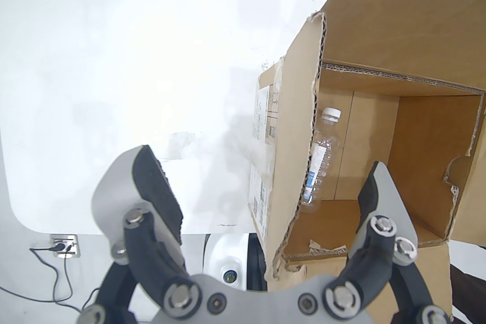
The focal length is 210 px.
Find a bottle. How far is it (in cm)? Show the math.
Pixel: (324, 141)
Edges: (312, 211), (332, 107)
Size in the image = sqrt((332 - 312)^2 + (211 - 107)^2) = 106 px
Real size ≈ 18.1 cm
Depth = focal length * real size / size in the image = 210 * 18.1 / 106 = 35.9 cm
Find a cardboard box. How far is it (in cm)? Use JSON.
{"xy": [408, 47], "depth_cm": 18.0}
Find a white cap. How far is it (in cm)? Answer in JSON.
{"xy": [331, 114], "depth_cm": 35.2}
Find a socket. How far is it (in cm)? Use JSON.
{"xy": [69, 240], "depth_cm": 92.9}
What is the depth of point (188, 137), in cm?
35.9
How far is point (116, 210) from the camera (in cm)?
8.5
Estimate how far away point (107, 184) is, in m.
0.089
